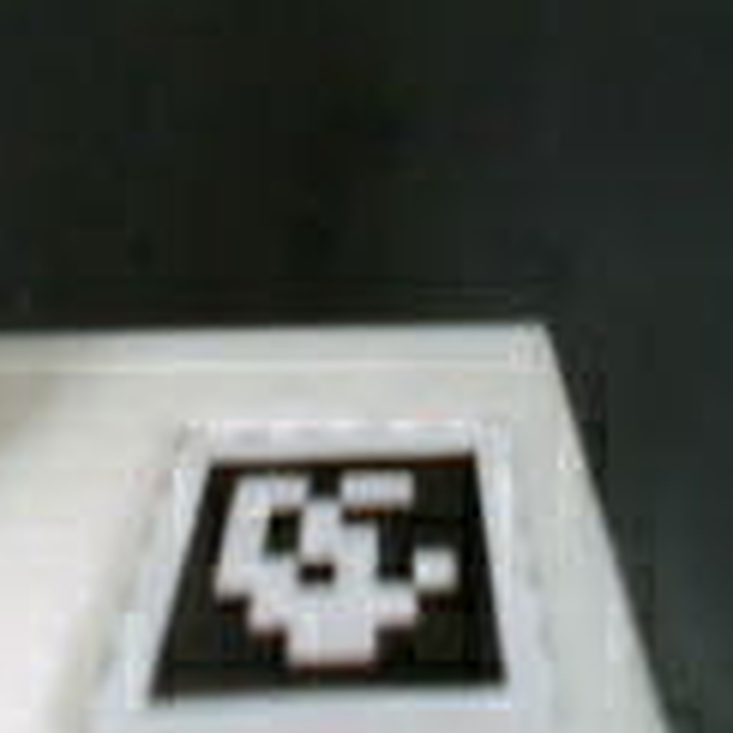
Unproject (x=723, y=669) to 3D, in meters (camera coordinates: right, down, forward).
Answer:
(0.057, 0.027, 0.151)

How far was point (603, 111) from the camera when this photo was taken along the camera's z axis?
134 millimetres

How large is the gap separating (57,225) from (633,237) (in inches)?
3.29

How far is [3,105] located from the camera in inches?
5.32

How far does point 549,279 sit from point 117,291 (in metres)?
0.063

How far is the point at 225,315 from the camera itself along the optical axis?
14.1cm

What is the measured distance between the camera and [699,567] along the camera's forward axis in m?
0.147

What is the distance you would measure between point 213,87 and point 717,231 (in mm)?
74

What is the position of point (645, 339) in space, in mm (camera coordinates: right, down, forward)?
(42, -2, 141)

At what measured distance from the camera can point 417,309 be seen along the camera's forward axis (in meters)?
0.140

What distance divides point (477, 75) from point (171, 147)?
4.4cm

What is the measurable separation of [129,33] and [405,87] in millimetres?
39

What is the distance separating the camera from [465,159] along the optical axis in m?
0.136

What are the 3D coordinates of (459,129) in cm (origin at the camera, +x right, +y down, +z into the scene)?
(1.3, -1.9, 13.5)

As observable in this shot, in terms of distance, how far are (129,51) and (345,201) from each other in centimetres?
3.2

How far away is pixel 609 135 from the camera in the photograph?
5.30 inches

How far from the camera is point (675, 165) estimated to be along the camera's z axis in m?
0.135

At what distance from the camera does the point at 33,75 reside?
134 millimetres
